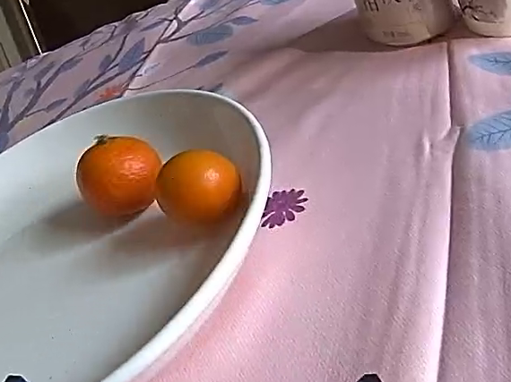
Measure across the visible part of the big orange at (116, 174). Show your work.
Physical span ~ 4.3 cm
Opposite edges: (108, 216), (125, 136)
Span in the image = sqrt((125 - 108)**2 + (216 - 136)**2) = 82 px
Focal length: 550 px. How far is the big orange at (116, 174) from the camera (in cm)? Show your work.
Depth = focal length * physical span / span in the image = 550 * 4.3 / 82 = 28.8 cm
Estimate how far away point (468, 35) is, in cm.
29.7
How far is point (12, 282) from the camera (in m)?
0.302
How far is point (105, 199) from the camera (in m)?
0.277
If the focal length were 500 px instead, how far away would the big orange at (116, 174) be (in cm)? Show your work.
Depth = focal length * physical span / span in the image = 500 * 4.3 / 82 = 26.2 cm
